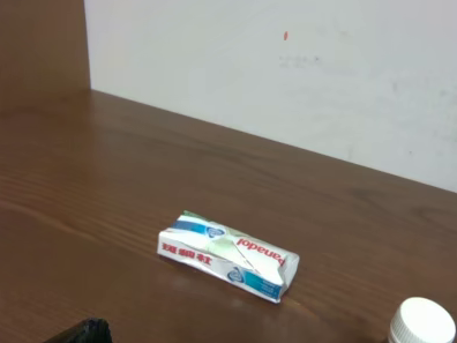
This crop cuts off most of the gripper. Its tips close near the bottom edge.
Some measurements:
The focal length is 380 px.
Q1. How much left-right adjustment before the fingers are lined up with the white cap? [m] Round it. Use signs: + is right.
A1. 0.07

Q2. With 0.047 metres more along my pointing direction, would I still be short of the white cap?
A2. yes

